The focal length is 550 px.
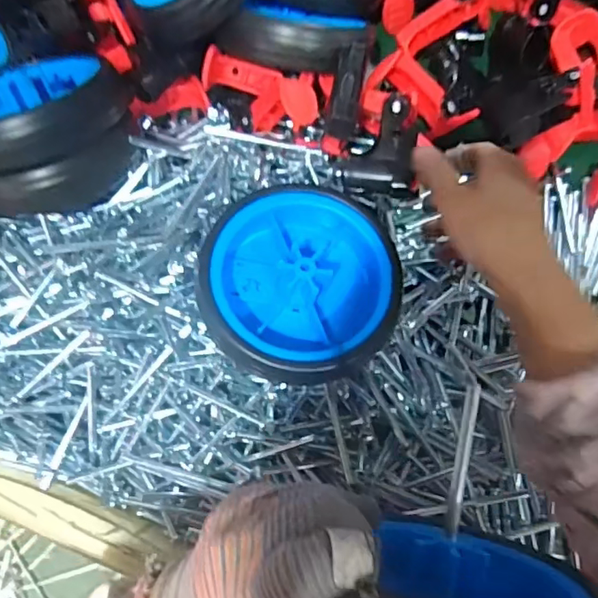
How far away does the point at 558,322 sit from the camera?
12.41 inches

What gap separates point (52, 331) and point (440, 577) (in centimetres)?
32.9

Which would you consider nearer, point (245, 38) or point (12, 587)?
point (245, 38)

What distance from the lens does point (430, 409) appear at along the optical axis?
0.40 meters

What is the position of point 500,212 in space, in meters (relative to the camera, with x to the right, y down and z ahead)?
(0.123, -0.049, 0.346)

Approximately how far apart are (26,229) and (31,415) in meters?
0.15

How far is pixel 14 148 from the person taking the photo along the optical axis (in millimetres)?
399

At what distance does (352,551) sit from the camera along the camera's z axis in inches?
7.13

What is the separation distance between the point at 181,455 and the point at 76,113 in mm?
257

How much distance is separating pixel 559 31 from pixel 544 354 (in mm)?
322

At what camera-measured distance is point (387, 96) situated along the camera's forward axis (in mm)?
463

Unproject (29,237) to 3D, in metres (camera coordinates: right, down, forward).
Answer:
(-0.217, -0.045, 0.448)

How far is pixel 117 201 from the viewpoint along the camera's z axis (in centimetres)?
44.3

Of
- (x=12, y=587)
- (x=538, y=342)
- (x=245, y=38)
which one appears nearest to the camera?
(x=538, y=342)

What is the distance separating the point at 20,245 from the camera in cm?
43.1

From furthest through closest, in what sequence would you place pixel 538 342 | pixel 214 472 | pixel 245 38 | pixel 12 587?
pixel 12 587, pixel 245 38, pixel 214 472, pixel 538 342

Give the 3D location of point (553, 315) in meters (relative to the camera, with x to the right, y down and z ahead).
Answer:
(0.146, 0.012, 0.318)

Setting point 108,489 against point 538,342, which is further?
point 108,489

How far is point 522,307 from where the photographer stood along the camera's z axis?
0.33 metres

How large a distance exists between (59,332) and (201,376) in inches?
4.46

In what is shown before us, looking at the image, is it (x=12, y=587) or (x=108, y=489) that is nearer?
(x=108, y=489)

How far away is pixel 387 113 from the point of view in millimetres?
466

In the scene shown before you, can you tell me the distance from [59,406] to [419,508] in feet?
0.93
